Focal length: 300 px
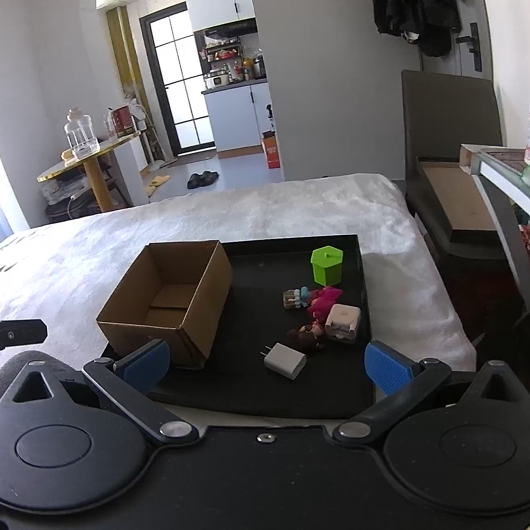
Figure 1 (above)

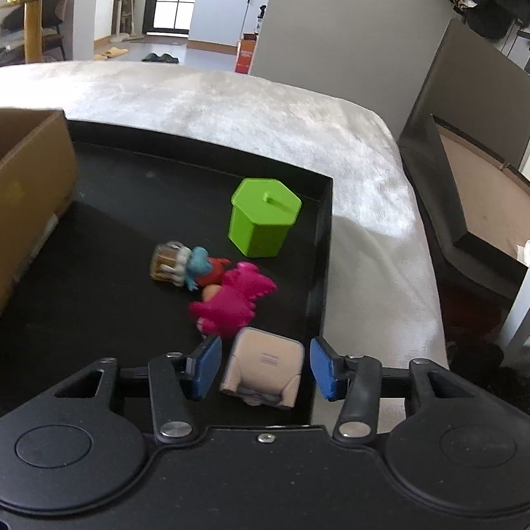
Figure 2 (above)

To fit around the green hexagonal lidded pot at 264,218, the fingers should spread 5.1 cm.
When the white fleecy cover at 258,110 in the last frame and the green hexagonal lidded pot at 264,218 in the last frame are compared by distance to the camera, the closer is the green hexagonal lidded pot.
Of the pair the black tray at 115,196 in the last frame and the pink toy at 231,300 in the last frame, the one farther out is the black tray.
